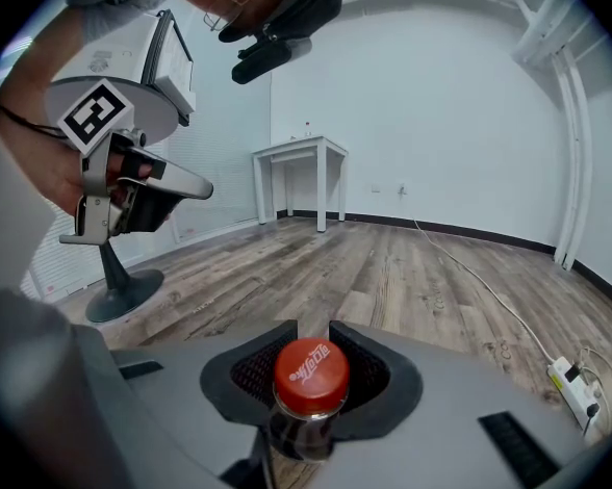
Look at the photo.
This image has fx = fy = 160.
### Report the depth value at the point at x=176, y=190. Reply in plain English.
The distance between the lens and the point at x=176, y=190 is 0.14 metres.

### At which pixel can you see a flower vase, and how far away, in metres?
This image doesn't seem to have a flower vase in it.

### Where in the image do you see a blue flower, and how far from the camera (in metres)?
I don't see a blue flower.

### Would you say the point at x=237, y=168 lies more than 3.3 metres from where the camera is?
No.

